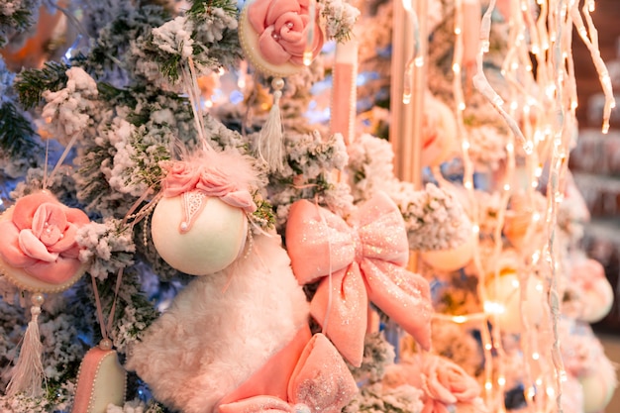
Q: From this photo, how wide is the white ball ornament seen at x=198, y=236, in millimetres? No need to be exact.
A: 75 mm.
Q: What would you say the width of the pink ribbon seen at x=358, y=270 is, in millimetres? No need to be exact.
A: 107 mm.
Q: What size is the tassel ornament seen at x=30, y=358 along its longest edge, in millimetres? No need to be exact.
A: 86 mm.
Q: length the hanging string seen at x=329, y=266 please
In millimetres, please. No need to be exact.
A: 121 mm.
Q: distance camera the hanging string seen at x=329, y=266
In millimetres, please. No need to be exact.
A: 864 mm.
Q: How long is the pink ribbon seen at x=358, y=270, measured along its longest visible side, in millimetres? No need to be exact.
A: 171 mm.
